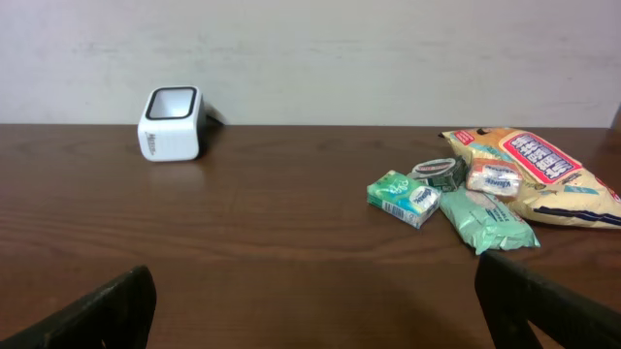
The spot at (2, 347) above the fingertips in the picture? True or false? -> False.
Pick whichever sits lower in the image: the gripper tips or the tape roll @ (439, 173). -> The gripper tips are lower in the image.
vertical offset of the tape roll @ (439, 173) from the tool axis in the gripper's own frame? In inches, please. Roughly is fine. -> The gripper's vertical error to the tape roll @ (439, 173), expressed in its own frame, is 4 inches down.
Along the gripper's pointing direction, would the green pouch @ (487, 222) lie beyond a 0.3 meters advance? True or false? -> false
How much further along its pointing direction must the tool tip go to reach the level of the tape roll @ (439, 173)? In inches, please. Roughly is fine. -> About 12 inches along the axis.
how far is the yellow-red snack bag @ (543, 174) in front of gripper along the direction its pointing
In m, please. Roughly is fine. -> 0.27 meters or so.
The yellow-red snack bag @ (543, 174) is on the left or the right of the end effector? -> Pretty sure it's right.
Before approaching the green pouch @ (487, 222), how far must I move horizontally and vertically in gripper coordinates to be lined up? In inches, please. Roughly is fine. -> To line the gripper up with the green pouch @ (487, 222) in its own frame, it should move 7 inches right and 4 inches down.
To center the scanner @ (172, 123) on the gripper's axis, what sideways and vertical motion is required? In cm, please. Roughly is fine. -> To line the gripper up with the scanner @ (172, 123) in its own frame, it should move 20 centimeters left and 5 centimeters down.
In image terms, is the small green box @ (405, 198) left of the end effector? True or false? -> false
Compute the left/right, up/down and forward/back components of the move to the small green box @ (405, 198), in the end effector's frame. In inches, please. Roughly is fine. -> It's 4 inches right, 4 inches down and 10 inches forward in the gripper's frame.
